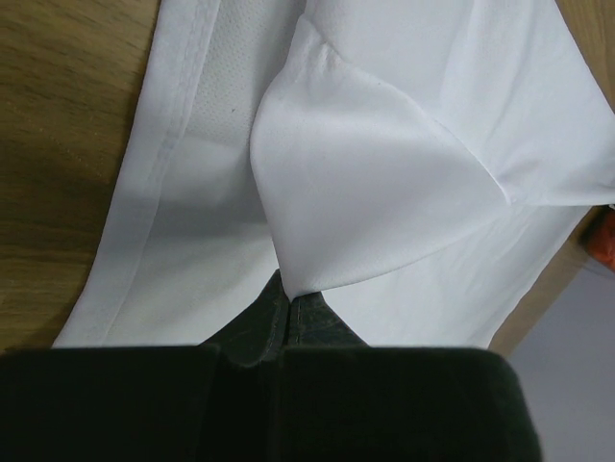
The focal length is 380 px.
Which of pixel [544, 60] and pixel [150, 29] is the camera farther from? Pixel [544, 60], it's more distant.
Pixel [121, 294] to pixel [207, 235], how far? The distance is about 38 millimeters.
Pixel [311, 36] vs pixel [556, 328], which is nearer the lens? Pixel [311, 36], I think.
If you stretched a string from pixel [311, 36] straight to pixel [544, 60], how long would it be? Around 184 millimeters.
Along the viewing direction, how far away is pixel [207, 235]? 149 millimeters from the camera.
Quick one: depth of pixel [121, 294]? Estimated at 141 millimeters.
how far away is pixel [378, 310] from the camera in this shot 282 millimeters.
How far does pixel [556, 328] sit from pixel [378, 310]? Looks like 731 millimeters.
